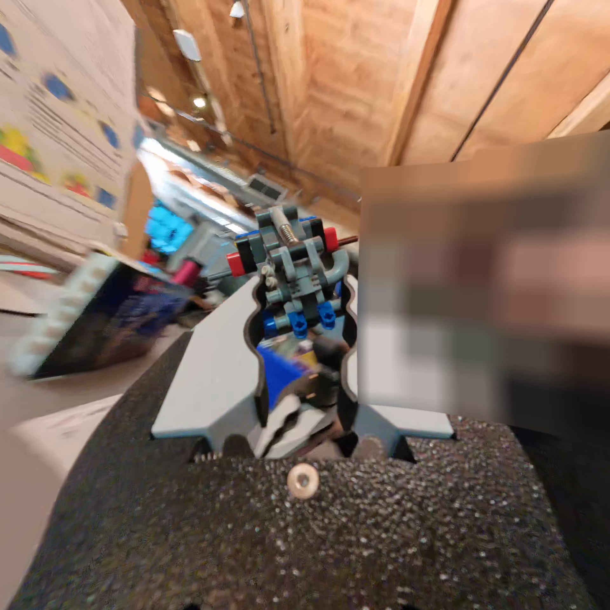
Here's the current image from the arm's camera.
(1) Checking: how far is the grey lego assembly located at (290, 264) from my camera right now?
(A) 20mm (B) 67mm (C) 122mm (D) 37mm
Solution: (C)
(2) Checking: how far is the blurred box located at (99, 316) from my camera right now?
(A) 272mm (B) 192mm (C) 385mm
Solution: (A)
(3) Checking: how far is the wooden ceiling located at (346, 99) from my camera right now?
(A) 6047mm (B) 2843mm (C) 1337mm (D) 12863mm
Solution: (B)
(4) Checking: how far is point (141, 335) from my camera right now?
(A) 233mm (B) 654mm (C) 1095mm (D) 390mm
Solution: (D)
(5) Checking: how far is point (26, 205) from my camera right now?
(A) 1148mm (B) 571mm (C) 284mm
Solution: (C)
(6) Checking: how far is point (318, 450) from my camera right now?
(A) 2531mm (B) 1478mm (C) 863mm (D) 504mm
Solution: (D)
